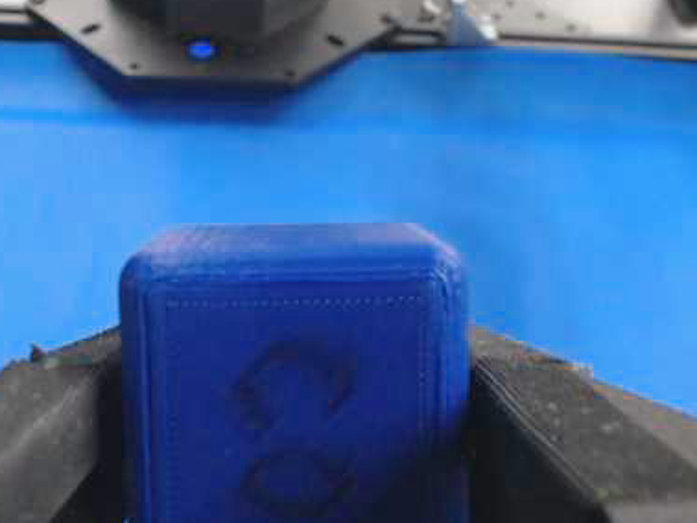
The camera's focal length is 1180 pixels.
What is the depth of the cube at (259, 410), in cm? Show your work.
Real size ≈ 3.7 cm
Edges: (124, 414), (465, 406)
Apparent size = √((465 - 124)² + (414 - 406)²) = 341 px
Depth = focal length × real size / apparent size = 1180 × 3.7 / 341 = 12.8 cm
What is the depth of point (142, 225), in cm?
54.7
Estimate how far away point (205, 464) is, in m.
0.121
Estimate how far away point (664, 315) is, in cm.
53.6
